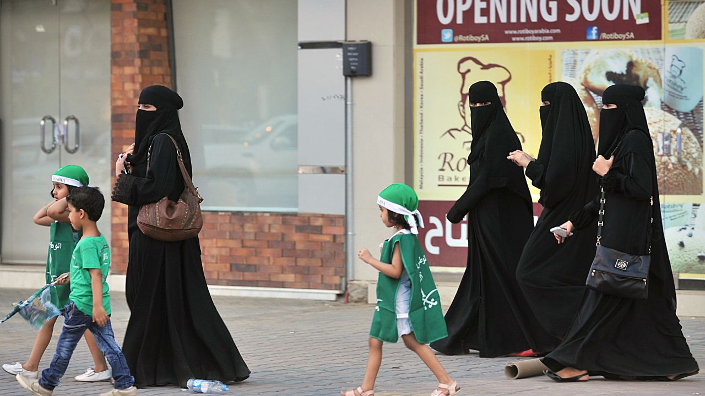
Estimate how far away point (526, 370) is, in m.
13.797
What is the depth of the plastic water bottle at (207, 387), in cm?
1291.4
